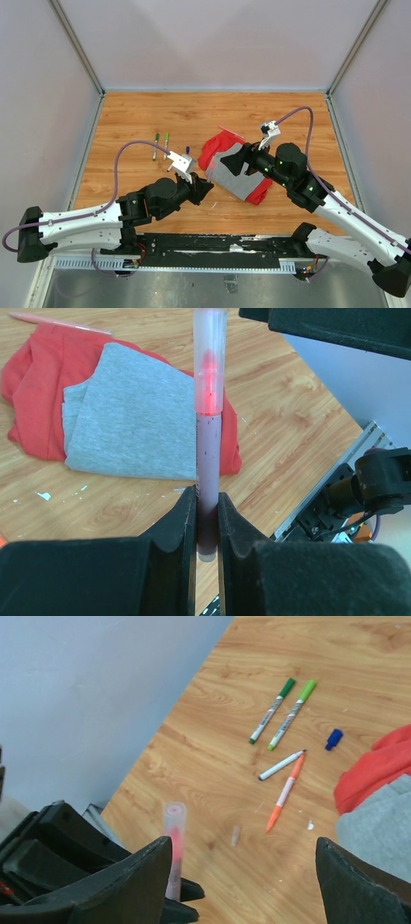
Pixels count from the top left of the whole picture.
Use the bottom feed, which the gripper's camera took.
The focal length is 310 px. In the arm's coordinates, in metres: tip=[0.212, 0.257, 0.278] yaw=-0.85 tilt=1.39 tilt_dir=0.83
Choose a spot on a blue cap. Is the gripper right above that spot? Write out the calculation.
Blue cap: at (332, 739)
Where the gripper would land: (355, 915)
Error right in the picture ≈ 0.010 m, after correcting for the viewing angle (in raw pixels, the point is left of the landing spot)
Error up in the picture ≈ 0.244 m
Picture right, in the arm's axes = (cos(yaw), sin(yaw)) = (cos(-0.85), sin(-0.85)) = (0.660, -0.751)
Picture up, in the arm's axes = (-sin(yaw), cos(yaw)) = (0.751, 0.660)
Move = error right × picture right + error up × picture up = 0.010 × (0.660, -0.751) + 0.244 × (0.751, 0.660) = (0.190, 0.154) m
New position = tip + move = (0.212, 0.257) + (0.190, 0.154) = (0.402, 0.411) m
Distance to move = √(0.190² + 0.154²) = 0.245 m
Lined up (within 0.02 m)? 0.245 ≥ 0.02, so no
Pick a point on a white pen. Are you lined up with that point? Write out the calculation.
White pen: at (280, 764)
Where the gripper would land: (355, 915)
Error right in the picture ≈ -0.077 m
Error up in the picture ≈ 0.232 m
Picture right, in the arm's axes = (cos(yaw), sin(yaw)) = (cos(-0.85), sin(-0.85)) = (0.660, -0.751)
Picture up, in the arm's axes = (-sin(yaw), cos(yaw)) = (0.751, 0.660)
Move = error right × picture right + error up × picture up = -0.077 × (0.660, -0.751) + 0.232 × (0.751, 0.660) = (0.123, 0.211) m
New position = tip + move = (0.212, 0.257) + (0.123, 0.211) = (0.335, 0.468) m
Distance to move = √(0.123² + 0.211²) = 0.244 m
Lined up (within 0.02 m)? 0.244 ≥ 0.02, so no
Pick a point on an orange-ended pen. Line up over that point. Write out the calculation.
Orange-ended pen: at (284, 794)
Where the gripper would land: (355, 915)
Error right in the picture ≈ -0.075 m
Error up in the picture ≈ 0.178 m
Picture right, in the arm's axes = (cos(yaw), sin(yaw)) = (cos(-0.85), sin(-0.85)) = (0.660, -0.751)
Picture up, in the arm's axes = (-sin(yaw), cos(yaw)) = (0.751, 0.660)
Move = error right × picture right + error up × picture up = -0.075 × (0.660, -0.751) + 0.178 × (0.751, 0.660) = (0.084, 0.174) m
New position = tip + move = (0.212, 0.257) + (0.084, 0.174) = (0.296, 0.431) m
Distance to move = √(0.084² + 0.174²) = 0.193 m
Already lined up (within 0.02 m)? 0.193 ≥ 0.02, so no
